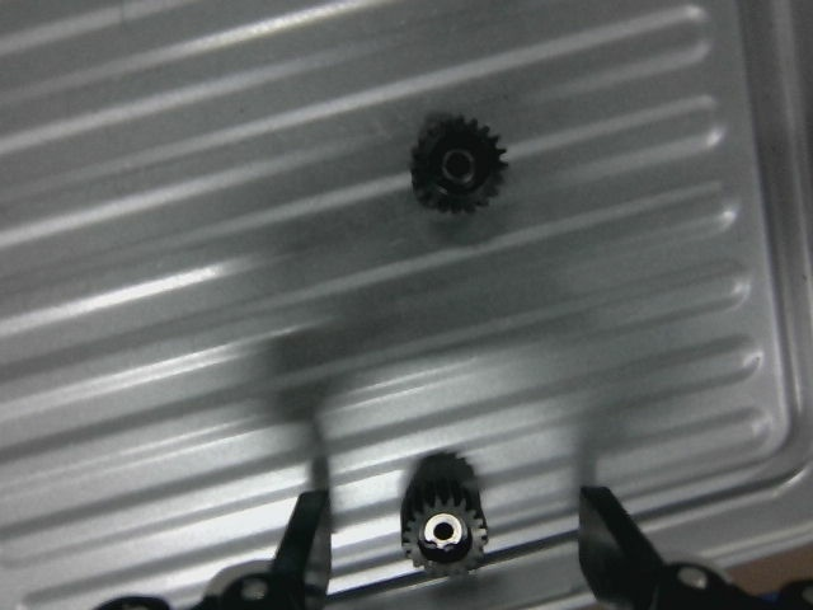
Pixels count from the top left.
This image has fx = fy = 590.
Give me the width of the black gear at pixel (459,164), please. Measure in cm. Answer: 2.0 centimetres
